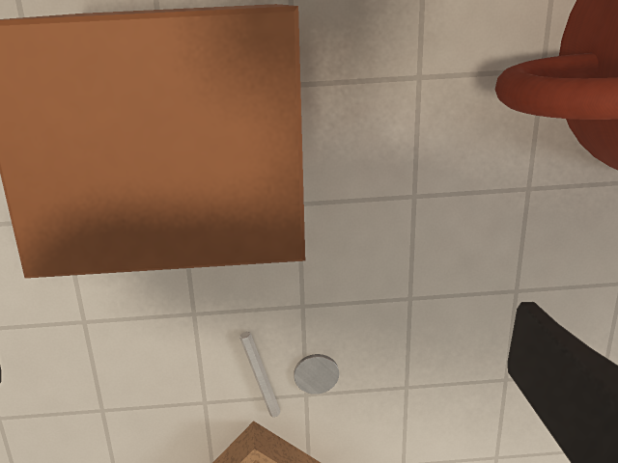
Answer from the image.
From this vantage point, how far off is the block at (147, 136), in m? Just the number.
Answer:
0.113
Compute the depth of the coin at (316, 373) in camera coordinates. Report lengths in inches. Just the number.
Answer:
9.3
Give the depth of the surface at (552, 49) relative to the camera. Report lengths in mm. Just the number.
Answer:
198
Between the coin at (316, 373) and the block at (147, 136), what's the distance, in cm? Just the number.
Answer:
14.9
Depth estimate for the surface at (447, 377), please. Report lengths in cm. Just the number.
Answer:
24.5
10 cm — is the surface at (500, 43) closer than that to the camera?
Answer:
no
